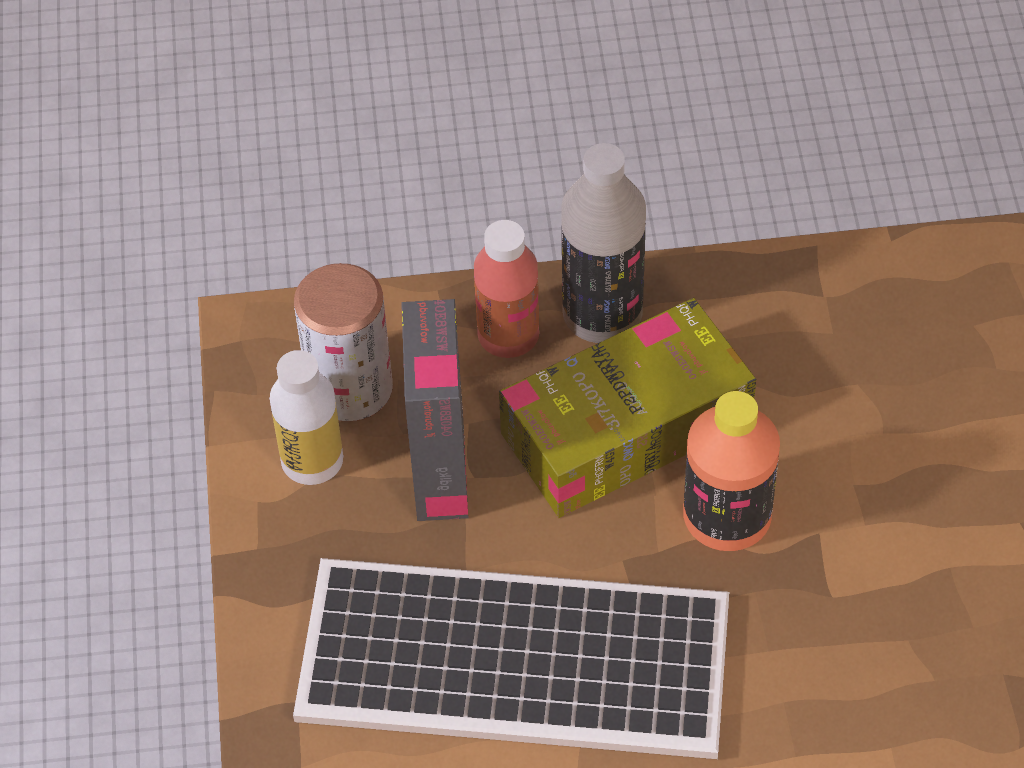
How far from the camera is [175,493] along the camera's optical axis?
304.5 cm

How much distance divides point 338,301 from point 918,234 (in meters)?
0.492

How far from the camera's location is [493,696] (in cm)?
180.2

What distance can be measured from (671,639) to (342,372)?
0.316 m

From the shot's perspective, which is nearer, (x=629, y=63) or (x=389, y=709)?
(x=389, y=709)

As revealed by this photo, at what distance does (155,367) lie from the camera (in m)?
3.151

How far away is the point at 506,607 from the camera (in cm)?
184.3

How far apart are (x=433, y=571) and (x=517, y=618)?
7.5cm

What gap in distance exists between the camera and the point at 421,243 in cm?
325.1

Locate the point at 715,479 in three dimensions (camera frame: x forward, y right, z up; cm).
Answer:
(180.7, 14.5, -6.8)

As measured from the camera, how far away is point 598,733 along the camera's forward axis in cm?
178.4

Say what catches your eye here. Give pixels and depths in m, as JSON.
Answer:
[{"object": "bottle", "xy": [731, 474], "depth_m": 1.801}]

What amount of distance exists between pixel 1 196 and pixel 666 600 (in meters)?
1.709

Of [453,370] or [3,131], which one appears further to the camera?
[3,131]

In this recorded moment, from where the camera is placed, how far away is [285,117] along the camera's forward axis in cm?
337.7

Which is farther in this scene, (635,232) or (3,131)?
(3,131)

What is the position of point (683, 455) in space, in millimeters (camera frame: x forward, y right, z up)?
(1929, 130, -54)

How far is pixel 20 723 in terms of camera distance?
2.874m
